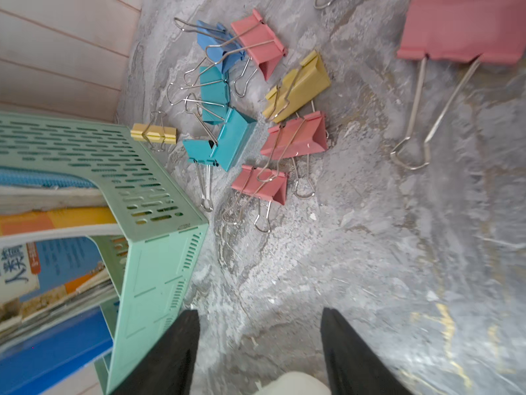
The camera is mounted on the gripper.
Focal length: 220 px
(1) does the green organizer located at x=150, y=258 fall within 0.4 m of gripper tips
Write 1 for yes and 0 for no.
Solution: 1
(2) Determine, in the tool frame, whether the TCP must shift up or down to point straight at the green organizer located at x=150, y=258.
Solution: down
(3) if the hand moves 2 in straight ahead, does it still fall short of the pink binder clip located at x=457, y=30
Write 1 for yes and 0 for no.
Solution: 1
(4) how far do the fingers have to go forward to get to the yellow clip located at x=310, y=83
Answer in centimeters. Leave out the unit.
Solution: 11.5
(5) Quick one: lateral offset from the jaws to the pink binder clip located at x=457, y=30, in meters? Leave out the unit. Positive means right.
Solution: +0.096
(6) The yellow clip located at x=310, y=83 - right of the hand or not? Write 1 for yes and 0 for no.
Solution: 1
